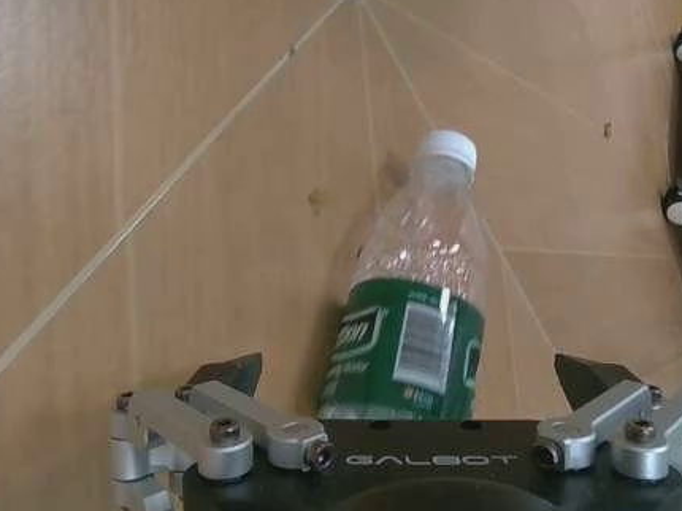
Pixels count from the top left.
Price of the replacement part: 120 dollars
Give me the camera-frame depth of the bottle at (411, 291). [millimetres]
Depth: 252 mm.
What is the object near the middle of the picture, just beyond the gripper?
A plastic bottle
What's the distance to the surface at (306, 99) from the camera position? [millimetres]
That's 289 mm.
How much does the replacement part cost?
The replacement part costs 120 dollars.
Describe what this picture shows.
A clear plastic bottle with a green label and white cap lies on a light brown surface in front of an open black and silver robot gripper.
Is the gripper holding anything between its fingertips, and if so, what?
No, its fingers are open
